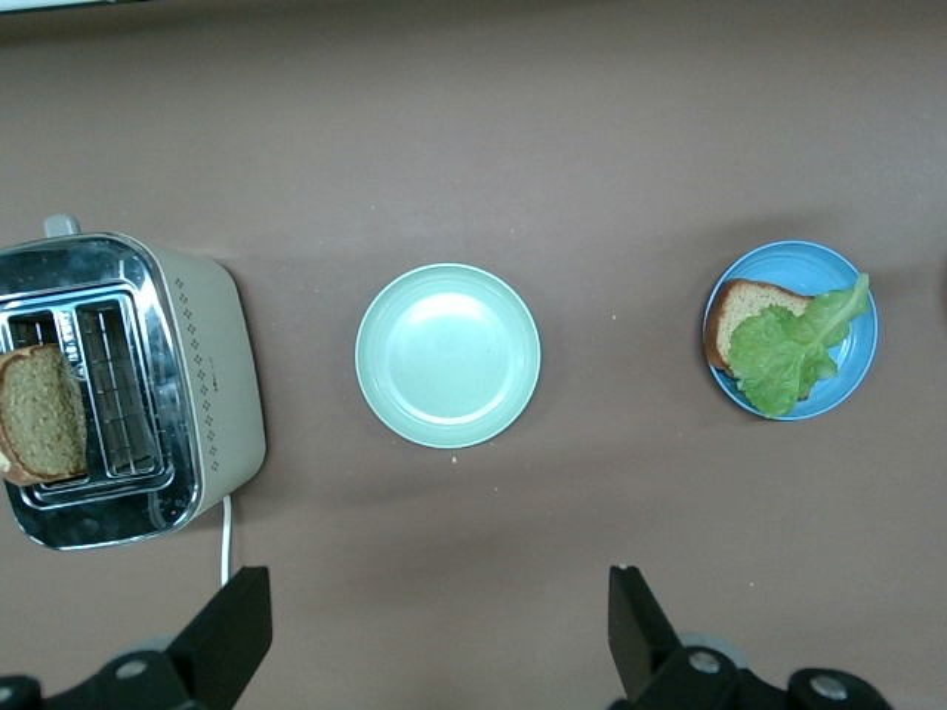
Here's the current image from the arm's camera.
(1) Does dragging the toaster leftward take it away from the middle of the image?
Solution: Yes.
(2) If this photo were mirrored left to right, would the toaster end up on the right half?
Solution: Yes.
